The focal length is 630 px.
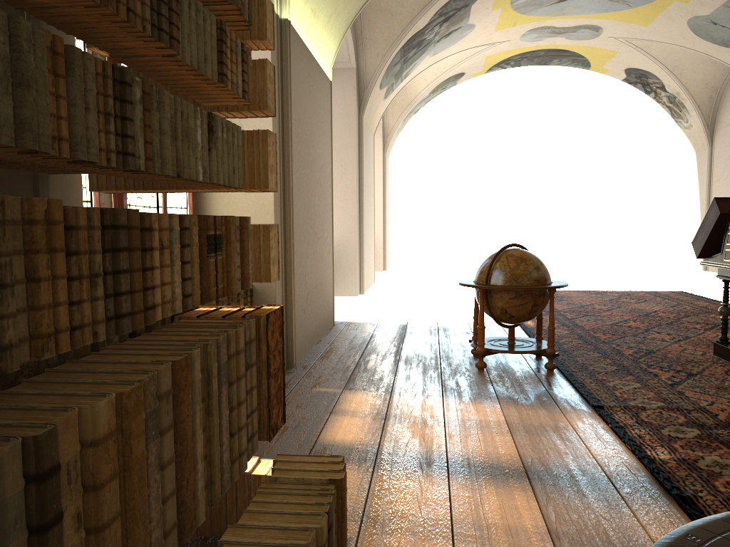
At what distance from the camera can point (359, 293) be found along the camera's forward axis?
1513 centimetres

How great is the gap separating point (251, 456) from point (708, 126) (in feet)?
75.6

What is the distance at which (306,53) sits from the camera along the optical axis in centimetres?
815

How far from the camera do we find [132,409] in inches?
61.3

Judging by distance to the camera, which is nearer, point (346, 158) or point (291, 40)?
point (291, 40)

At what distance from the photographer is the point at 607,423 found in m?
5.29

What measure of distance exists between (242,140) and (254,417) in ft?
3.99

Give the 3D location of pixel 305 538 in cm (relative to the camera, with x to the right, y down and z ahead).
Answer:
(-21, 90, 224)

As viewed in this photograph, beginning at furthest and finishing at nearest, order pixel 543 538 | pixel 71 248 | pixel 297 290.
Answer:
pixel 297 290, pixel 543 538, pixel 71 248

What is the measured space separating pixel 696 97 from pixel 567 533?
2142 centimetres

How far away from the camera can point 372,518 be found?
11.9ft

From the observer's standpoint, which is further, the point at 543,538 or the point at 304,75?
the point at 304,75

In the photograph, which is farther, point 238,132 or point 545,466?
point 545,466

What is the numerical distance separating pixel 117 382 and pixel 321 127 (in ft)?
26.7

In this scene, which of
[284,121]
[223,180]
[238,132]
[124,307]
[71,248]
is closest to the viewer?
[71,248]

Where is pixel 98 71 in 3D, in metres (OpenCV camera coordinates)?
(-0.66, -0.53, 1.57)

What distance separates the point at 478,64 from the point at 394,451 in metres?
19.5

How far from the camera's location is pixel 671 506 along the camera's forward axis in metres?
3.73

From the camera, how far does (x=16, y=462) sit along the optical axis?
118cm

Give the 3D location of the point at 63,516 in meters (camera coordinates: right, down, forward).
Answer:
(-0.61, 0.47, 1.29)

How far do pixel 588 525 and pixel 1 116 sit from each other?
3.44 meters

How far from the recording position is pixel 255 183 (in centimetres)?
281

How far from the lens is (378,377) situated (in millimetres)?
6934
